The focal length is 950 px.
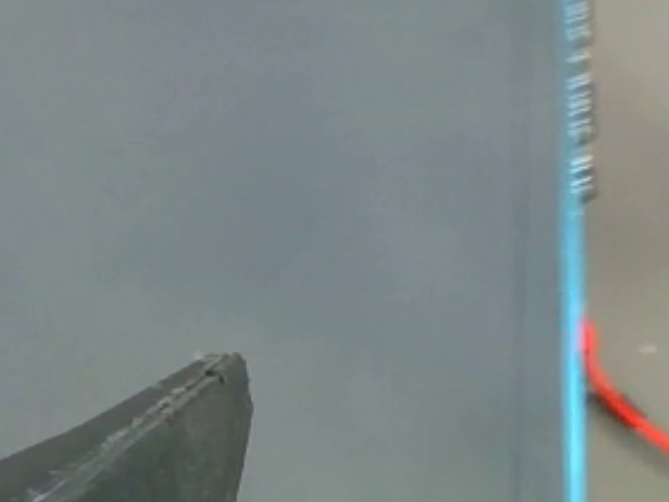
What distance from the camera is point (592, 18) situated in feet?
2.631

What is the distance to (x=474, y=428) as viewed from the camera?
283 millimetres

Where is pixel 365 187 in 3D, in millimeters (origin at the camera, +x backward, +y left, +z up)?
(-335, -12, 22)

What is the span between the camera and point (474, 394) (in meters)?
0.289

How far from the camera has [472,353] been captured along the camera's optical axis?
29.7 cm

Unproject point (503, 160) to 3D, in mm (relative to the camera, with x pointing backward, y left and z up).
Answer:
(-338, -61, 33)

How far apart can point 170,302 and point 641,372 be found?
0.394 m

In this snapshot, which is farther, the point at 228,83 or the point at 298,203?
the point at 228,83

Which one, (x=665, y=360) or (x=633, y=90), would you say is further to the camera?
(x=633, y=90)

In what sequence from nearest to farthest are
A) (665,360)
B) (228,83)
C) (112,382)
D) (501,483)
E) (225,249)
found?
(501,483) → (112,382) → (225,249) → (228,83) → (665,360)

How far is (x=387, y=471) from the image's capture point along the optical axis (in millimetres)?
279

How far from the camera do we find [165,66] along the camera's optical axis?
372 millimetres

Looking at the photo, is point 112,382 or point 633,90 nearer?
point 112,382

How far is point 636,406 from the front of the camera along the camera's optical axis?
59.5cm

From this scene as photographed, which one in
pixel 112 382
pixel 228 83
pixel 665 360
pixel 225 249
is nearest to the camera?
pixel 112 382

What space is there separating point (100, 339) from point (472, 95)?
0.158 m

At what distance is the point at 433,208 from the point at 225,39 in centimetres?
11.3

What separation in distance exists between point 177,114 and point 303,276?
8.5cm

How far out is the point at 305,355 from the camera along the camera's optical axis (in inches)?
11.87

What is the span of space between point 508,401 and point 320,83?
0.479ft

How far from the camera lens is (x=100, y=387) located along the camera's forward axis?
301mm

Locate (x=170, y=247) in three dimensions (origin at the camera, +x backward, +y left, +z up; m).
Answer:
(-0.327, 0.053, 0.001)

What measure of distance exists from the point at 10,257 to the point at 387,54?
15.3cm
